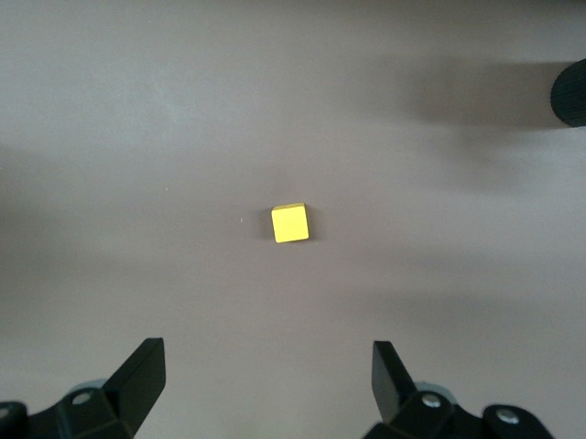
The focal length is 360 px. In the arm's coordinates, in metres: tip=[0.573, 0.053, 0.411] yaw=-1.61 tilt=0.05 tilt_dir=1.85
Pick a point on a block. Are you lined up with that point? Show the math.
Block: at (289, 224)
Where the gripper would land: (296, 229)
Gap right in the picture: about -0.009 m
Gap up in the picture: about 0.008 m
Picture right, in the arm's axes = (cos(yaw), sin(yaw)) = (cos(-1.61), sin(-1.61)) = (-0.039, -0.999)
Picture up, in the arm's axes = (-sin(yaw), cos(yaw)) = (0.999, -0.039)
Move = gap right * picture right + gap up * picture up = -0.009 * (-0.039, -0.999) + 0.008 * (0.999, -0.039) = (0.008, 0.009) m
Goal = tip + move = (0.573, 0.053) + (0.008, 0.009) = (0.581, 0.062) m
Length of the move = sqrt(0.008^2 + 0.009^2) = 0.012 m
Lined up (within 0.02 m)? 0.012 < 0.02, so yes
